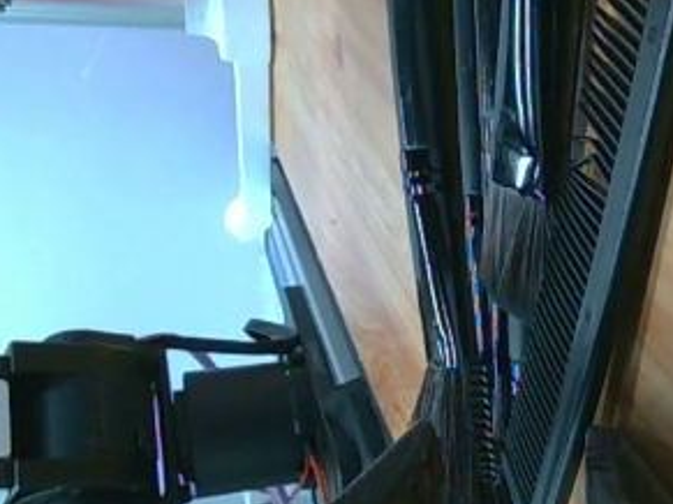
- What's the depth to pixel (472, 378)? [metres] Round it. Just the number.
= 0.19
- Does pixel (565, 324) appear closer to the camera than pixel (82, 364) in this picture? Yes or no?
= yes
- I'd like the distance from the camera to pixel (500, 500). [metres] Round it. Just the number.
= 0.19
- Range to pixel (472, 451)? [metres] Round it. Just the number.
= 0.19
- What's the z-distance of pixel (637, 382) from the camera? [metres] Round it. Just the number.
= 0.13
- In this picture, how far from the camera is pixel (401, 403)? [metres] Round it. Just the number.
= 0.32
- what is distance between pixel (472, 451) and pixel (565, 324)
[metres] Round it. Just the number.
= 0.06
